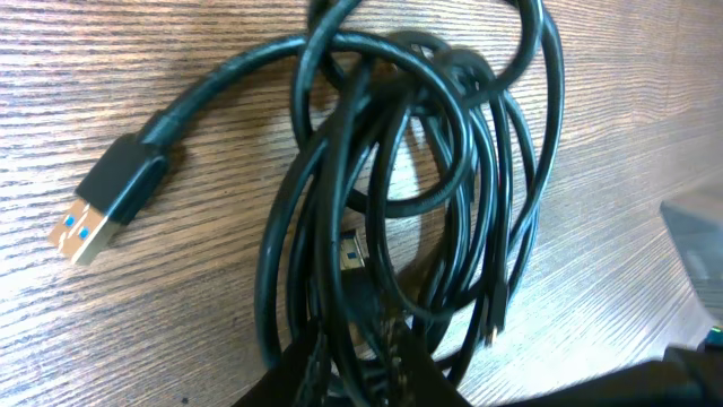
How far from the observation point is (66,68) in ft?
0.281

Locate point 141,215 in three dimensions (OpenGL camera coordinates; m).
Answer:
(-0.060, -0.003, -0.100)

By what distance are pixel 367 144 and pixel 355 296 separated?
0.164 feet

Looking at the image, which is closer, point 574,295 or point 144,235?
point 144,235

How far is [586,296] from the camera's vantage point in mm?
286

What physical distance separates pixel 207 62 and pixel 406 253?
0.106m

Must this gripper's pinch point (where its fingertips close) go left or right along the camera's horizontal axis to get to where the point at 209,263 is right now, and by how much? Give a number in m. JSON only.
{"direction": "left", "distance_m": 0.046}

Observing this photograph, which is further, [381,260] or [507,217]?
[507,217]

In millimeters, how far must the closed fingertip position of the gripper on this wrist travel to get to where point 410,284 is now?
73

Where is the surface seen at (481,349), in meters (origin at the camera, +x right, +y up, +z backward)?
(0.068, -0.083, -0.209)

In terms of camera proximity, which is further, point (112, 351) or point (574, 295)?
point (574, 295)

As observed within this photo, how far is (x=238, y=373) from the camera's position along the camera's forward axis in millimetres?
124

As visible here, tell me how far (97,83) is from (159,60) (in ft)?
0.052

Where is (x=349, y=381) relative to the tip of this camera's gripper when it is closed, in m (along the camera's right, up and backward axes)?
(-0.003, -0.015, -0.006)

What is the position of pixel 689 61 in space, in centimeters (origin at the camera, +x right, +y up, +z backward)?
(30.4, 13.3, -33.7)

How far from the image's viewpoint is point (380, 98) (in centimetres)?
11.1

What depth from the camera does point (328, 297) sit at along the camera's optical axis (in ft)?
0.314

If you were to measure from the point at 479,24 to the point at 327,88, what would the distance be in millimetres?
87

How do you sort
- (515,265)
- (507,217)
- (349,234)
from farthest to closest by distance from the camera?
(515,265)
(507,217)
(349,234)

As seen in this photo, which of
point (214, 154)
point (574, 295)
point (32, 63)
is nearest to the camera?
point (32, 63)

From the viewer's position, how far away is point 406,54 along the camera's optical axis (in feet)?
0.347

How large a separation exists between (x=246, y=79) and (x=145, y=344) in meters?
0.083

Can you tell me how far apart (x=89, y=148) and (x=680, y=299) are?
2.041 ft

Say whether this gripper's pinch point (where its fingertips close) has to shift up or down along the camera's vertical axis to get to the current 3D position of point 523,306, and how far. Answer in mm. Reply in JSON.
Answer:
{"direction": "down", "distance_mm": 31}

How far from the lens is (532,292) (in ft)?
0.766

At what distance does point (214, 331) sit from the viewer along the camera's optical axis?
11.7 cm

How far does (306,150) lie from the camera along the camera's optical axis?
0.327 feet
